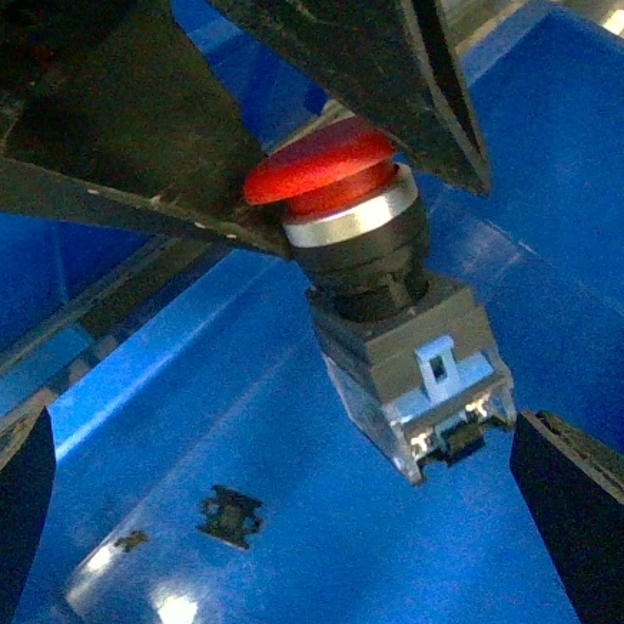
**Question:** Relative move from jaws to the red button at (378, 282)?
[A] left by 2 cm, then up by 2 cm, then forward by 3 cm
[B] right by 2 cm, then up by 2 cm, then forward by 3 cm
**Answer:** [B] right by 2 cm, then up by 2 cm, then forward by 3 cm

